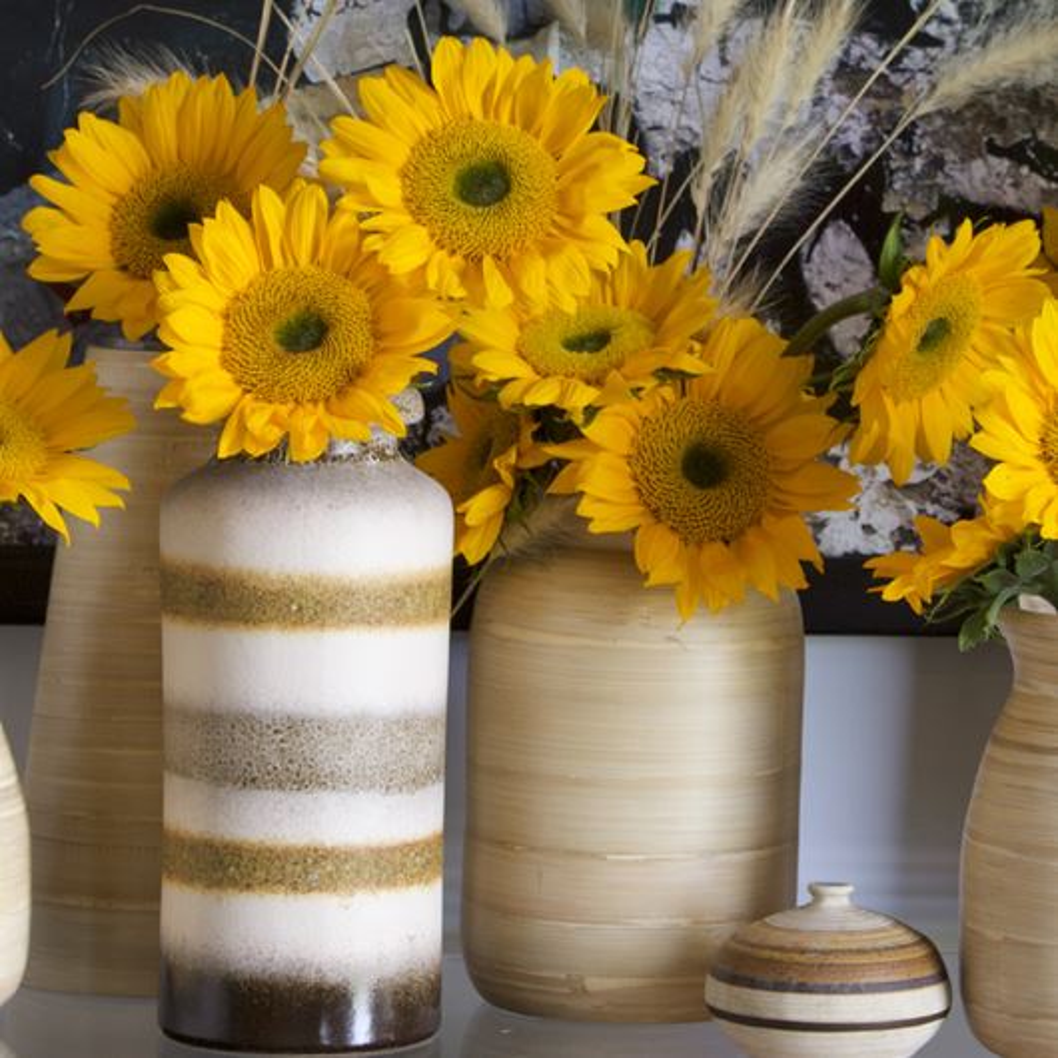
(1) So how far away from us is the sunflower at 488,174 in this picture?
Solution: The camera is 1.28 meters from the sunflower at 488,174.
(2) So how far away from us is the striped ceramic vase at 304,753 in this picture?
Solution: The camera is 1.26 meters from the striped ceramic vase at 304,753.
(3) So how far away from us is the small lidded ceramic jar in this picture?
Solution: The camera is 1.25 meters from the small lidded ceramic jar.
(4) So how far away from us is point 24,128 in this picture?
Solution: The camera is 1.50 meters from point 24,128.
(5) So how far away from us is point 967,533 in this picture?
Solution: The camera is 1.28 meters from point 967,533.
